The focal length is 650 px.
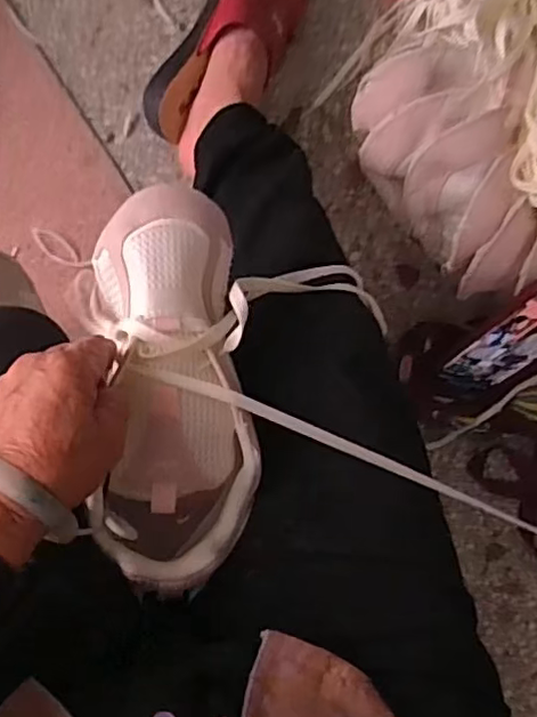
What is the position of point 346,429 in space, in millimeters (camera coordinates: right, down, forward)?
(45, 48, 409)

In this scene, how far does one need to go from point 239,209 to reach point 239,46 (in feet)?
0.729

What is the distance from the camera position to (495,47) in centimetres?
66.2

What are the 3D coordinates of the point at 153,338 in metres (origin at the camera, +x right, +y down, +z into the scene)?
(-0.069, -0.008, 0.377)

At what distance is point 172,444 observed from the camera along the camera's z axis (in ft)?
1.266

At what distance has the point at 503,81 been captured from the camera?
66.3 centimetres

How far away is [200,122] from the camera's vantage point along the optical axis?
0.711 meters

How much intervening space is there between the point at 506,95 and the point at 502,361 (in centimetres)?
24.1

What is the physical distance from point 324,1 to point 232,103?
18.8cm

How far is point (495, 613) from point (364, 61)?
64.4 centimetres

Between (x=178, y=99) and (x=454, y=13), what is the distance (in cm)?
25.4

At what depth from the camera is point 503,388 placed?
0.785m

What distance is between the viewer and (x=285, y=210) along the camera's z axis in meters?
0.556

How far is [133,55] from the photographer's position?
756 mm

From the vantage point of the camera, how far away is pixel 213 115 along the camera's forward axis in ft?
2.267

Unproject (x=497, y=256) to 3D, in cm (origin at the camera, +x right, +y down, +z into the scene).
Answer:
(19.7, -7.8, 65.7)

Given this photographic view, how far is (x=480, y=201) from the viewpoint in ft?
2.138
